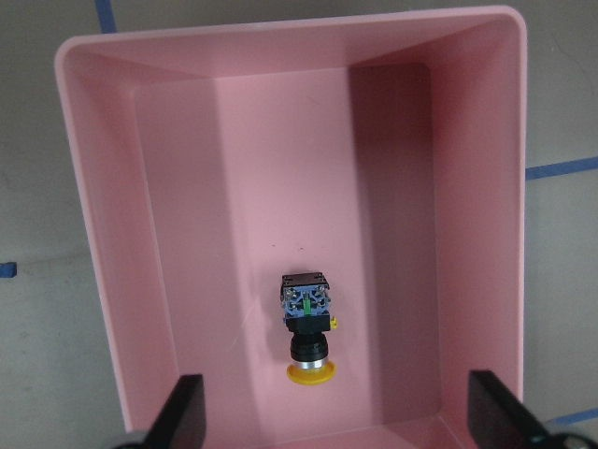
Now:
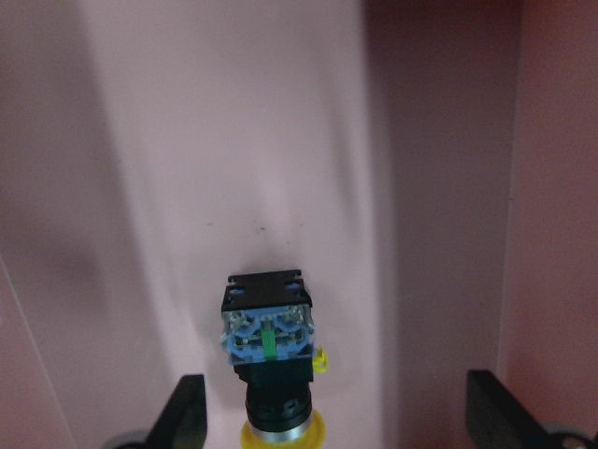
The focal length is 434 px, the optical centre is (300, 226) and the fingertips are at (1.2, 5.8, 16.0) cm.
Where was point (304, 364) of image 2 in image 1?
[325, 319]
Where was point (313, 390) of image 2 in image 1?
[328, 342]
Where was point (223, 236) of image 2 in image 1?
[281, 253]
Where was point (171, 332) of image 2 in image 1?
[248, 309]
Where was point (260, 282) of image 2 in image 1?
[301, 276]
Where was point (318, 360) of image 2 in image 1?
[332, 321]
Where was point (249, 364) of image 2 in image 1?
[296, 318]
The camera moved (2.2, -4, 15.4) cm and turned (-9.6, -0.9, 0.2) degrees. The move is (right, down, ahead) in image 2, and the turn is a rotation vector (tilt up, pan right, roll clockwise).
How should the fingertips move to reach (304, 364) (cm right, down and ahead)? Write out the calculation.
In image 1: (325, 319)
Lens distortion: small
Without the rotation = (325, 319) rotated by (9.6, 0.9, -0.2) degrees = (331, 245)
Disparity in y = 245 - 364 = -119 px
Pixels from centre = 245 - 226 = 19 px
Depth = (focal length * move down - pixels from centre * move ahead) / disparity = (434 * (-4) - 19 * 15.4) / (-119) = (-1736 - 292.6) / (-119) = -2028.6 / (-119) = 17.0 cm
Right of the camera = (x - centre x) * depth / focal length = (304 - 300) * 17.0 / 434 = 0.2 cm
Down from the camera = (y - centre y) * depth / focal length = (364 - 226) * 17.0 / 434 = 5.4 cm
Offset = (right, down, depth) - fingertips = (0.2, 5.4, 17.0) - (1.2, 5.8, 16.0) = (-1.0, -0.4, 1.0) cm
If I closed now, would that point be between the fingertips? maybe
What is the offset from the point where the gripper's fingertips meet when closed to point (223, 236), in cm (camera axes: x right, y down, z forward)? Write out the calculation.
In image 1: (281, 253)
Lens distortion: small
Without the rotation = (281, 253) rotated by (9.6, 0.9, -0.2) degrees = (288, 180)
Disparity in x = 288 - 223 = 65 px
Pixels from centre = 288 - 300 = -12 px
Depth = (focal length * move right - pixels from centre * move ahead) / disparity = (434 * 2.2 - (-12) * 15.4) / 65 = (954.8 - (-184.8)) / 65 = 1139.6 / 65 = 17.5 cm
Right of the camera = (x - centre x) * depth / focal length = (223 - 300) * 17.5 / 434 = -3.1 cm
Down from the camera = (y - centre y) * depth / focal length = (236 - 226) * 17.5 / 434 = 0.4 cm
Offset = (right, down, depth) - fingertips = (-3.1, 0.4, 17.5) - (1.2, 5.8, 16.0) = (-4.3, -5.4, 1.5) cm
If I closed now, would that point be between the fingertips? no
